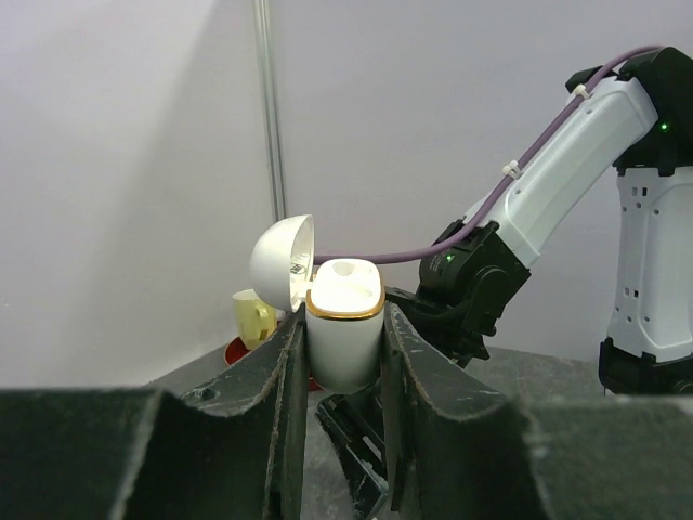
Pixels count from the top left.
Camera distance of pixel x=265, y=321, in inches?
From the viewpoint of this photo, pixel x=265, y=321 is 32.6 in away.

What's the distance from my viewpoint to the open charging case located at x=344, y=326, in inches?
The open charging case located at x=344, y=326 is at a depth of 4.4 in.

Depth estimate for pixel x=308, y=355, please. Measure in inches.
The camera sees pixel x=308, y=355 at a depth of 4.7 in.

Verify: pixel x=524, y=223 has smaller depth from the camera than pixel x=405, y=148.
yep

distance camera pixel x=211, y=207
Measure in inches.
From the viewpoint of this photo, pixel x=211, y=207 is 35.4 in away.

